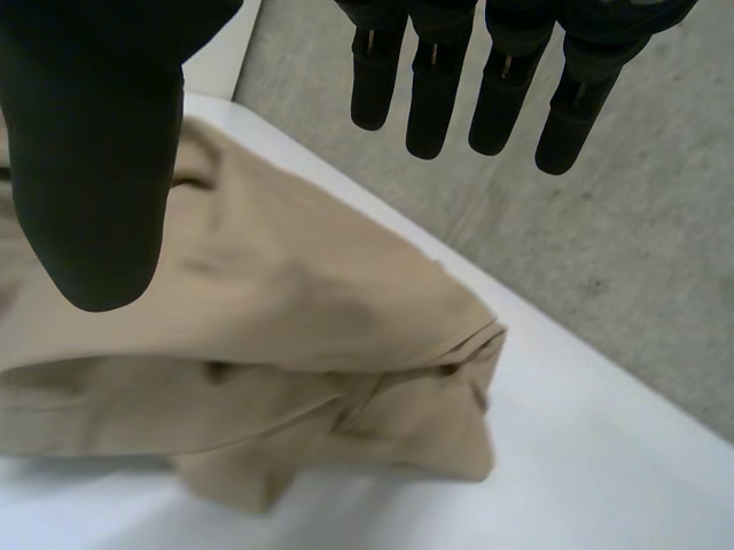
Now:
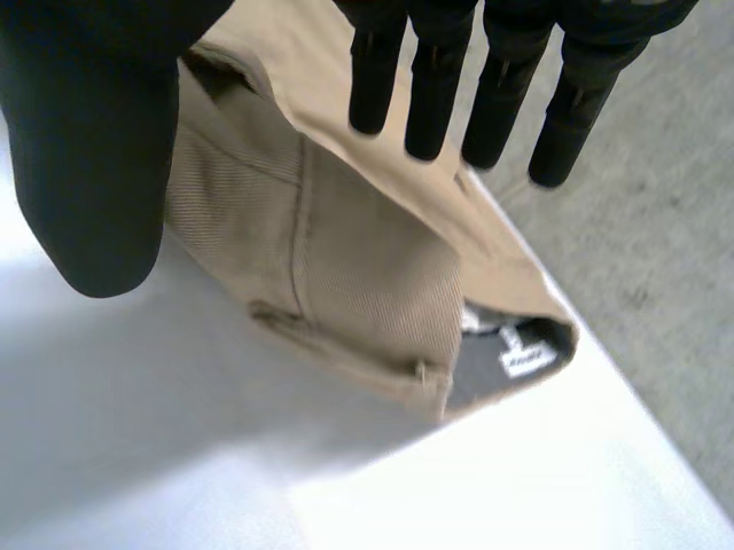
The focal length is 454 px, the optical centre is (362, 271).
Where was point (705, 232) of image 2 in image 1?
[621, 211]
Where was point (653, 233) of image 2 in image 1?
[581, 227]
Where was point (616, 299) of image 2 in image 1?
[575, 294]
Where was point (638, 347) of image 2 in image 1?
[611, 330]
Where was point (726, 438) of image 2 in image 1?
[720, 386]
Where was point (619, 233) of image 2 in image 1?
[554, 236]
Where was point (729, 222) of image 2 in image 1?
[636, 198]
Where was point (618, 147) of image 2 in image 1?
[524, 166]
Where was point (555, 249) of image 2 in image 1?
[509, 267]
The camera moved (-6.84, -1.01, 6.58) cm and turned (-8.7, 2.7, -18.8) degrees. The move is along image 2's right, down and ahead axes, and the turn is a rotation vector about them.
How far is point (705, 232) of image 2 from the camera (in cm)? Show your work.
Match in image 1: (621, 211)
Lens distortion: small
Corrected for the turn = (621, 211) rotated by (8.7, -2.7, 18.8) degrees = (614, 227)
Disparity in x = 614 − 705 = -91 px
Pixels from centre = 614 − 362 = 252 px
Depth = (focal length × move right − pixels from centre × move ahead) ÷ disparity = (454 × (-6.84) − 252 × 6.58) ÷ (-91) = (-3105.36 − 1658.16) ÷ (-91) = -4763.52 ÷ (-91) = 52.3 cm
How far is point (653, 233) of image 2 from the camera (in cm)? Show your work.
Match in image 1: (581, 227)
Lens distortion: small
Corrected for the turn = (581, 227) rotated by (8.7, -2.7, 18.8) degrees = (572, 229)
Disparity in x = 572 − 653 = -81 px
Pixels from centre = 572 − 362 = 210 px
Depth = (focal length × move right − pixels from centre × move ahead) ÷ disparity = (454 × (-6.84) − 210 × 6.58) ÷ (-81) = (-3105.36 − 1381.8) ÷ (-81) = -4487.16 ÷ (-81) = 55.4 cm
